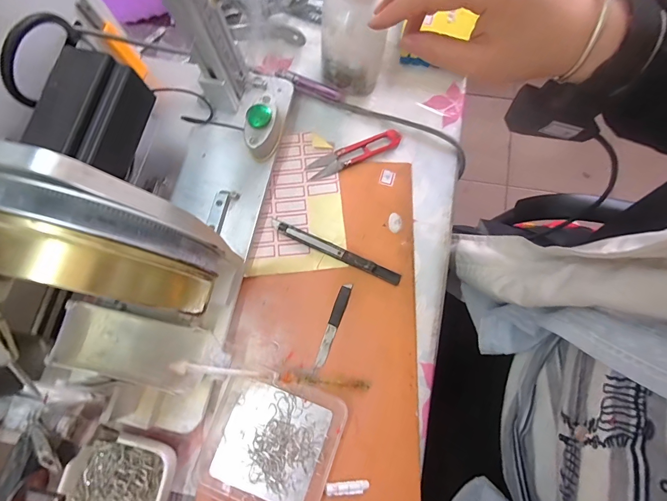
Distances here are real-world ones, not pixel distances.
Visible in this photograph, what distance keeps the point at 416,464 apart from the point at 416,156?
0.942ft

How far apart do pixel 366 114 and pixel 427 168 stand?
0.089 m

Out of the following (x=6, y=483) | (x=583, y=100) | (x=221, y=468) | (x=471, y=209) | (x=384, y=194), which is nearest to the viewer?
(x=6, y=483)

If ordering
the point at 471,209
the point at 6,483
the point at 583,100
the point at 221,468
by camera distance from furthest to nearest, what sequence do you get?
1. the point at 471,209
2. the point at 221,468
3. the point at 583,100
4. the point at 6,483

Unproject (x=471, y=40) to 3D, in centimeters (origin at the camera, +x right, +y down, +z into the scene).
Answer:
(9.5, -14.5, 24.4)

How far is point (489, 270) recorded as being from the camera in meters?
0.339

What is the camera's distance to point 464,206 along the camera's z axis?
103.6 centimetres

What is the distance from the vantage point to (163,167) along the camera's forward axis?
1.166 feet

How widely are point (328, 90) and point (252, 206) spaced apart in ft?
0.494

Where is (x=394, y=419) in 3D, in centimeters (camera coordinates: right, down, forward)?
(5.3, 14.5, 30.4)

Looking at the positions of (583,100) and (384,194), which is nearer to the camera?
(583,100)

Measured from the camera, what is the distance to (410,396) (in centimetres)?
31.0

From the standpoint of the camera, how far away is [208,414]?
312 millimetres

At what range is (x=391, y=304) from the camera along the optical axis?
1.082 feet

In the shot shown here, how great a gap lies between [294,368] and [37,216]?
0.228 m

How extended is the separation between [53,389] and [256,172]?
8.97 inches

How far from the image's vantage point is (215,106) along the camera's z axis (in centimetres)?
36.0

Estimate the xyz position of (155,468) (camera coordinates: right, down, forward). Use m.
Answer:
(-0.147, 0.180, 0.292)

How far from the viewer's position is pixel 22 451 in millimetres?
189

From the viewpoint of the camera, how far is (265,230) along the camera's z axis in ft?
1.140

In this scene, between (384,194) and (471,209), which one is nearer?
(384,194)

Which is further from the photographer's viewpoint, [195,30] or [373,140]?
[373,140]

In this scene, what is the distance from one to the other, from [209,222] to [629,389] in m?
0.334
